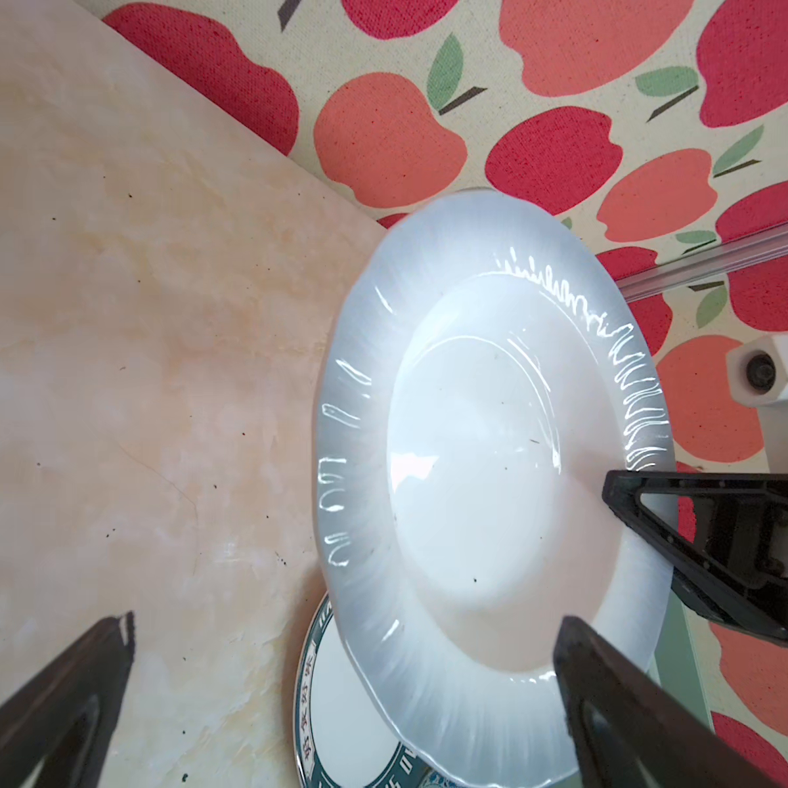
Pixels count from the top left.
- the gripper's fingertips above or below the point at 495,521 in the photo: below
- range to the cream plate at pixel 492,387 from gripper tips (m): 0.133
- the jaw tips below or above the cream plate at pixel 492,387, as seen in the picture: below
